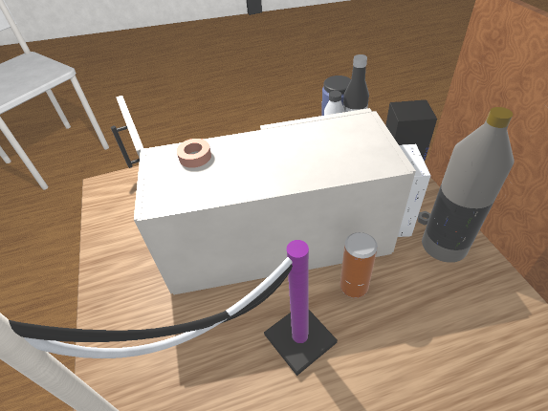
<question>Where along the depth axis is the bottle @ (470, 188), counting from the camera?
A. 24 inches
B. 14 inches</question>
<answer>A. 24 inches</answer>
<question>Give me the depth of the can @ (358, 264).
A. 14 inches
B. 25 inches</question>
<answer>B. 25 inches</answer>
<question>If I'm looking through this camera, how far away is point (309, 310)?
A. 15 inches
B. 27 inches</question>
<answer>B. 27 inches</answer>
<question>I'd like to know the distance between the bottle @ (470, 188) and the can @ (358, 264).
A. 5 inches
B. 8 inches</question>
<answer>B. 8 inches</answer>
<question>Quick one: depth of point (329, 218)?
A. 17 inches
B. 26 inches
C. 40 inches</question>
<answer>B. 26 inches</answer>
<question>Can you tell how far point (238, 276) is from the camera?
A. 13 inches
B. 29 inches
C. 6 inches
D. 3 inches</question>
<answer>B. 29 inches</answer>
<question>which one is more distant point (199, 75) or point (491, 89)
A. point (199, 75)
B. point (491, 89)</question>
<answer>A. point (199, 75)</answer>
